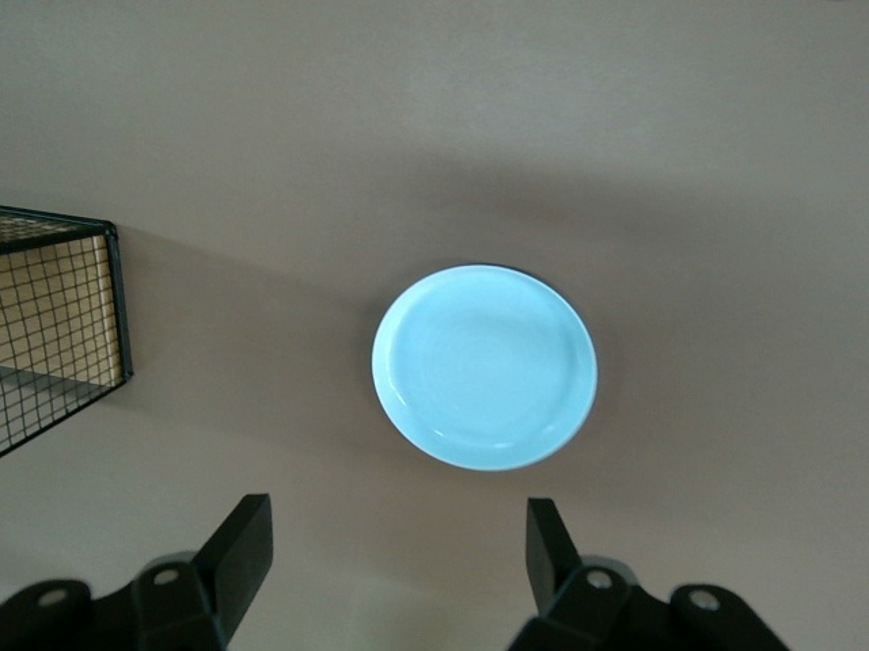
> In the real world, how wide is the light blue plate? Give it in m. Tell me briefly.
My estimate is 0.187m.
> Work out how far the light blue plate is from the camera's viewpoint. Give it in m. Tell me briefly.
Estimated at 0.450m.
